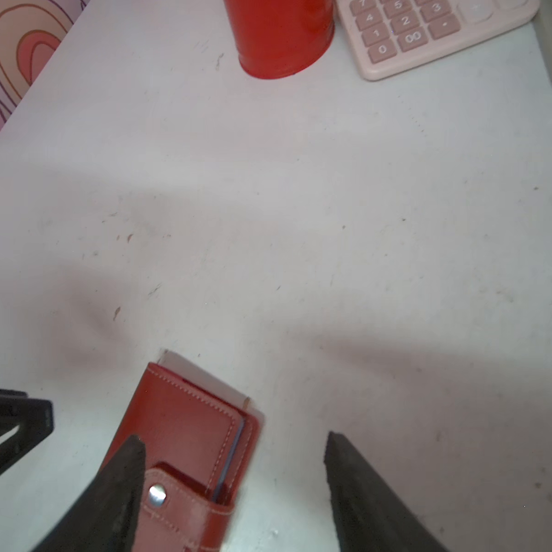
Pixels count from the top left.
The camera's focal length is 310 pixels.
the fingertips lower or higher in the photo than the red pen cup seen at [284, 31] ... Lower
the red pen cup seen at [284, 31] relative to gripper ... Right by 4.7cm, up by 14.0cm and forward by 24.6cm
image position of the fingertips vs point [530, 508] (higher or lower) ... Higher
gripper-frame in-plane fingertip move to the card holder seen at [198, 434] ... Left by 1.6cm and down by 6.3cm
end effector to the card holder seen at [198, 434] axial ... 5.4cm
